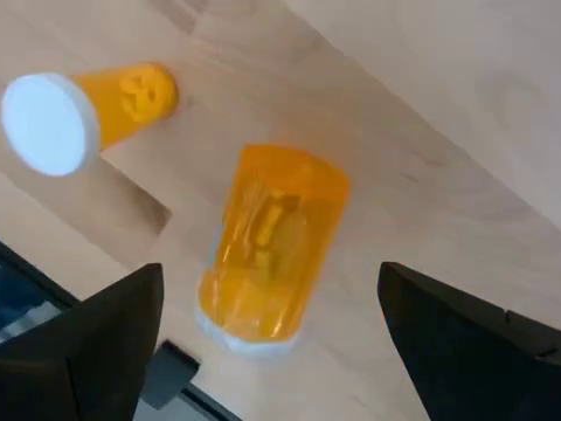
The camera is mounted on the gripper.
Suppose the narrow capped bottle near (81, 111) moved straight down the image without any sideways drift. Would it end up in the right half of the frame?
No
If this image were mirrored left-to-right, would the wider bottle near (272, 247) then be to the right or left of the narrow capped bottle near (81, 111)?
Left
